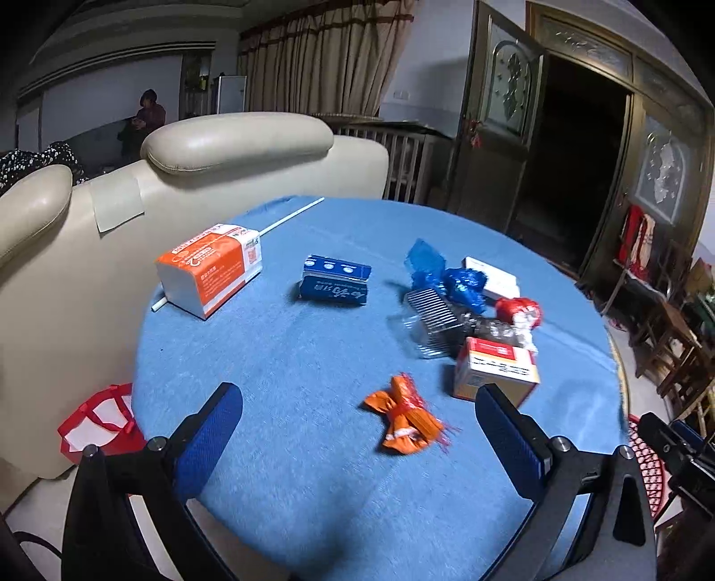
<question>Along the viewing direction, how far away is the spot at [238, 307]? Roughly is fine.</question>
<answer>Somewhere near 34 centimeters.</answer>
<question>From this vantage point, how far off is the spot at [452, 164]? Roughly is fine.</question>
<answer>167 centimeters from the camera.</answer>
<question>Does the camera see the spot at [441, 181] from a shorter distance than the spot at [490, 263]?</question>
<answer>No</answer>
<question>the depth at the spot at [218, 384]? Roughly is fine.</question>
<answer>Its depth is about 24 centimeters.</answer>
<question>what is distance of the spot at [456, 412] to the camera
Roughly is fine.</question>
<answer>Close to 25 centimeters.</answer>
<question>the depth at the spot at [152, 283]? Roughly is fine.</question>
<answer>Estimated at 48 centimeters.</answer>
